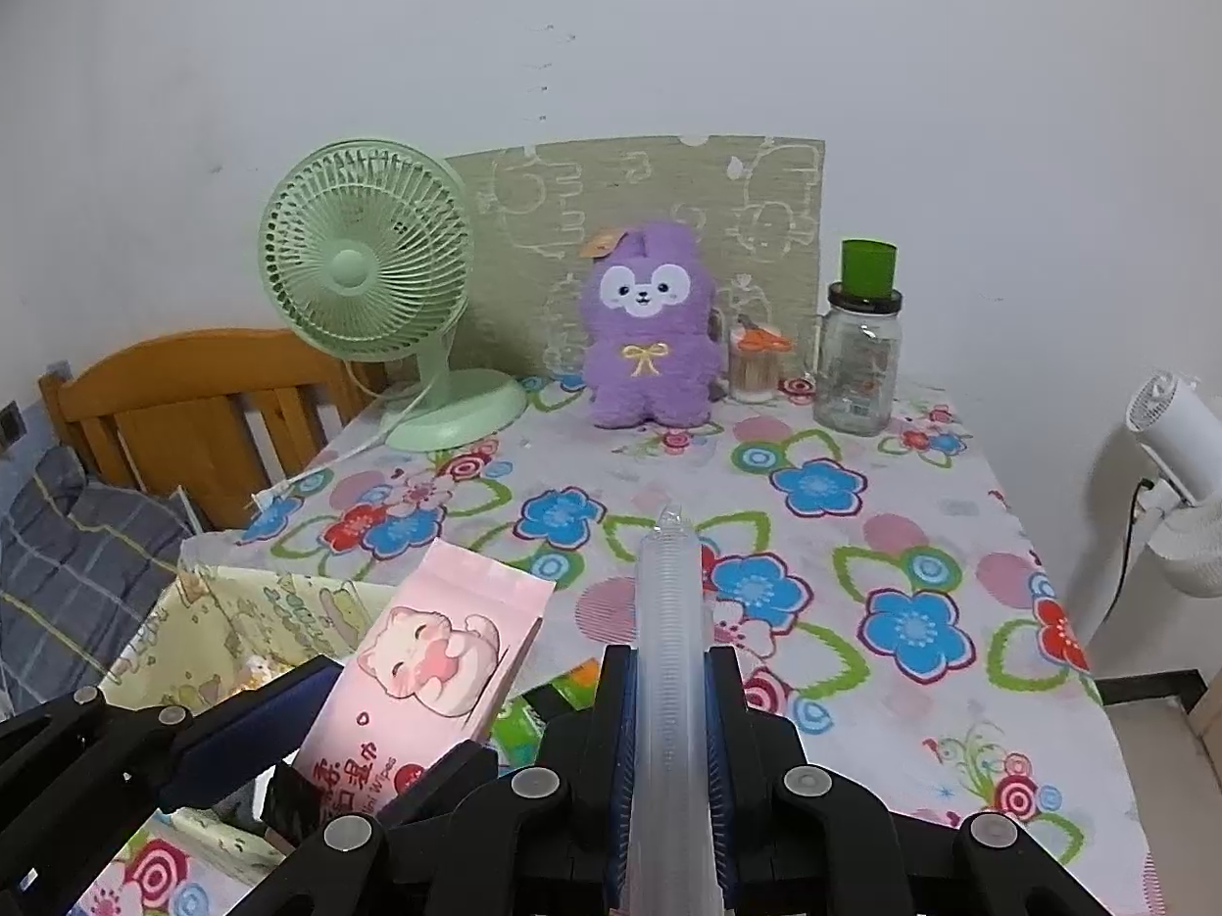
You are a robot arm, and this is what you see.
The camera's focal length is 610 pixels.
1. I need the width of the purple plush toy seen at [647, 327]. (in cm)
12.5cm
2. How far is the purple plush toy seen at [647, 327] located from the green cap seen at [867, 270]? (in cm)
21.6cm
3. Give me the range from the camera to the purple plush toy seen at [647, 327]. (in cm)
56.6cm
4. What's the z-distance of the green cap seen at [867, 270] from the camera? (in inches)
19.4in
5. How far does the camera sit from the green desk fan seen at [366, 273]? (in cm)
43.7cm
